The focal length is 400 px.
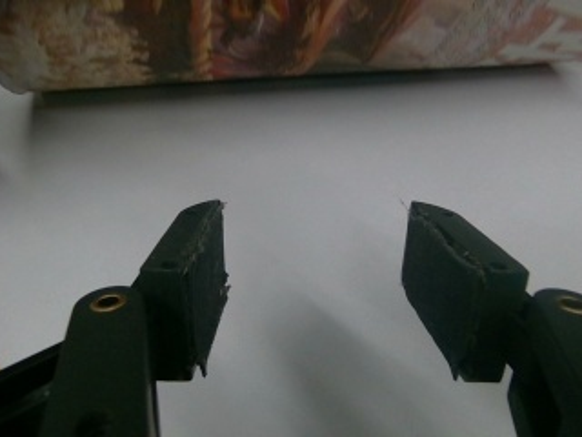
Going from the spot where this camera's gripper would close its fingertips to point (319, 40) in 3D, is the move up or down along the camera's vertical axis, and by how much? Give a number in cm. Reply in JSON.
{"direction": "up", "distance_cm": 8.5}

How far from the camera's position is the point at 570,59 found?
0.19 metres

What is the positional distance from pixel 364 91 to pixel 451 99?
0.04 metres

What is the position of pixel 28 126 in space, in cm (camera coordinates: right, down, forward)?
(-13.9, -4.8, 20.4)

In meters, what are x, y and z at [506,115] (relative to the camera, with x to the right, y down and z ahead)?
(0.099, -0.047, 0.183)

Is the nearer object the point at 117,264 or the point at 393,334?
the point at 393,334

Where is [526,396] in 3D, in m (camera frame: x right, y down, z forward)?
(0.039, 0.030, 0.066)

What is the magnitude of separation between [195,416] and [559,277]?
0.421 feet

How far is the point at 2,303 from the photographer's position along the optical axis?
14.5 cm

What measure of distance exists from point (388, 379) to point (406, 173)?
0.277 feet

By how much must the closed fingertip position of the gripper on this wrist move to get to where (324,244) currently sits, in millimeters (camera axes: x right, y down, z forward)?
(6, 1, 36)

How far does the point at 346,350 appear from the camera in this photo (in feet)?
0.41

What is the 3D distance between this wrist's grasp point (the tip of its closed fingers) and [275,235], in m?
0.04

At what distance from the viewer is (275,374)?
0.12 metres

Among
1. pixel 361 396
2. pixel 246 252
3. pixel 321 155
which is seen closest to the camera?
pixel 361 396

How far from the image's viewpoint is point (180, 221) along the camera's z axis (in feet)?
0.29

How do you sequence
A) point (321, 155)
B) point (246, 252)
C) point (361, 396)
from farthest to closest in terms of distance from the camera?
point (321, 155), point (246, 252), point (361, 396)

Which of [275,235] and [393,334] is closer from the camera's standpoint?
[393,334]

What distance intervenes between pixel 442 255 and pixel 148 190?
131 mm

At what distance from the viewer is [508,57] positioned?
0.19 m

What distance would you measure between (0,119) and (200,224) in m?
0.19

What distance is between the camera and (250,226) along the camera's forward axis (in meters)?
0.15

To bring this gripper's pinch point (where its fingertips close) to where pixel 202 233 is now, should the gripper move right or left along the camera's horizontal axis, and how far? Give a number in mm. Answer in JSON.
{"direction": "left", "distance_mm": 25}

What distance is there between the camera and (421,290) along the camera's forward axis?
0.09 metres

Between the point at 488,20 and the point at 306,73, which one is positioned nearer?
the point at 488,20

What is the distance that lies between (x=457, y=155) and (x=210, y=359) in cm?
13.0

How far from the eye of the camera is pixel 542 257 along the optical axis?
141 millimetres
